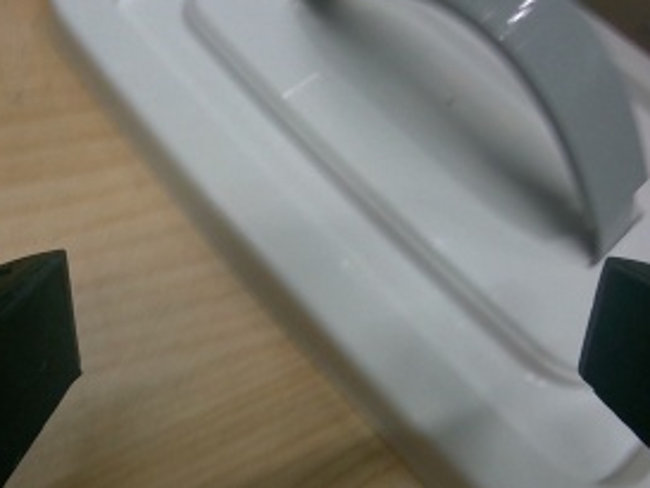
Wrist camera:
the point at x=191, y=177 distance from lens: 5 in
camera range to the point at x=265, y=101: 6 in
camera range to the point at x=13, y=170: 5 in
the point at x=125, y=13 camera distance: 7 in
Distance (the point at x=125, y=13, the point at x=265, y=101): 2 in
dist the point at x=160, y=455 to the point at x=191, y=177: 3 in
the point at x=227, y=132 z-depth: 6 in
